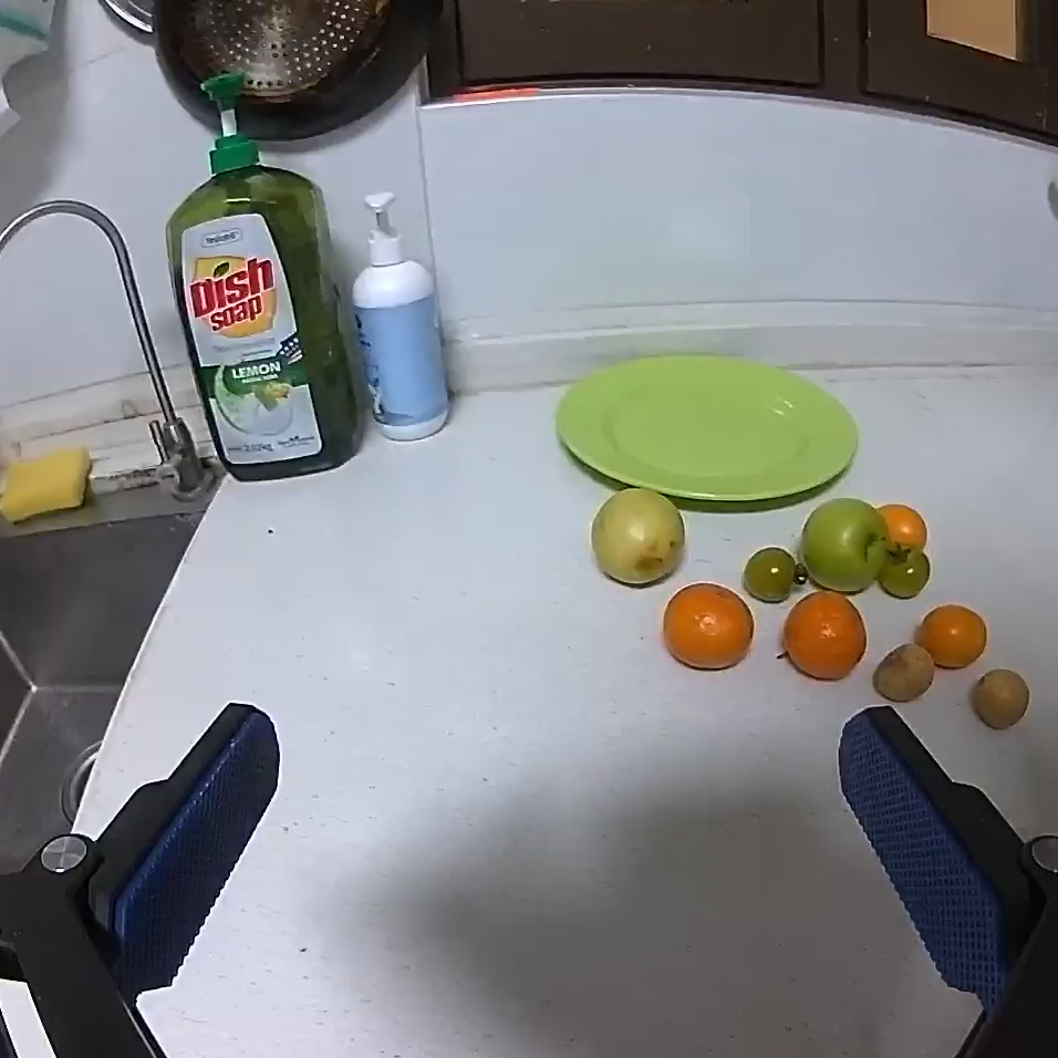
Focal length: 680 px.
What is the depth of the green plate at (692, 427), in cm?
49.2
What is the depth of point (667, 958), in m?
0.197
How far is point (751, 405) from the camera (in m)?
0.517
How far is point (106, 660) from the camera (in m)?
0.549
